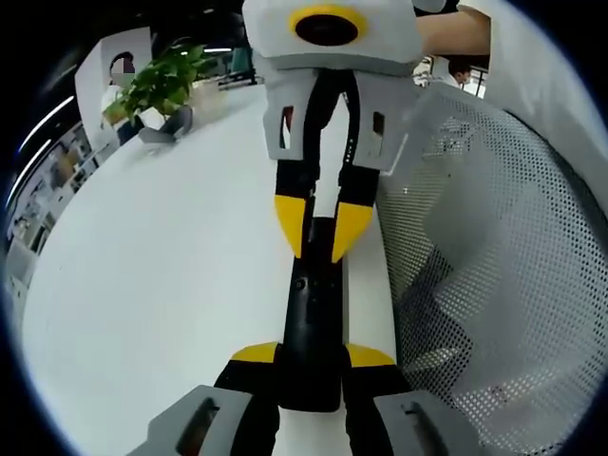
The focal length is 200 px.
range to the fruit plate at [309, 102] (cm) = not found
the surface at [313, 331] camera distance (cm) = 12
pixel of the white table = [161, 313]
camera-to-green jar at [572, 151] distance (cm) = not in frame
